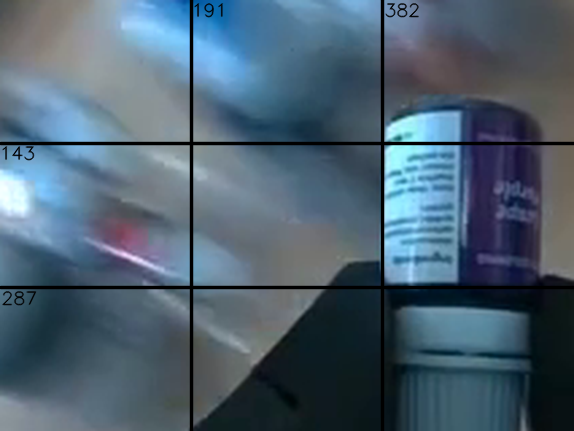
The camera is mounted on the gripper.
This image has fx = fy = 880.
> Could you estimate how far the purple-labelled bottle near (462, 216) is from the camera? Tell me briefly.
The camera is 9.2 centimeters from the purple-labelled bottle near (462, 216).
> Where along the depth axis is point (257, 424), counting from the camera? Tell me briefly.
6.8 centimeters, roughly.
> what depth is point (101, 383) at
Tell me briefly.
Roughly 27.3 centimeters from the viewpoint.
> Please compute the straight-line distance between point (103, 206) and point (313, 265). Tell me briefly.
I'd say 8.1 centimeters.
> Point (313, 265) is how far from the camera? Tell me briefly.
Close to 25.8 centimeters.
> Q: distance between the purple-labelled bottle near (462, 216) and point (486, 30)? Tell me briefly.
About 18.5 centimeters, straight-line.
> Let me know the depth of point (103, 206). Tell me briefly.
Looks like 29.8 centimeters.
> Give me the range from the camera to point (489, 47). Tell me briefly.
That's 26.0 centimeters.
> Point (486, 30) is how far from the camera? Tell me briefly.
26.2 centimeters, roughly.
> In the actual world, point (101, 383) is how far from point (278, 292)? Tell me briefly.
roughly 6.1 centimeters
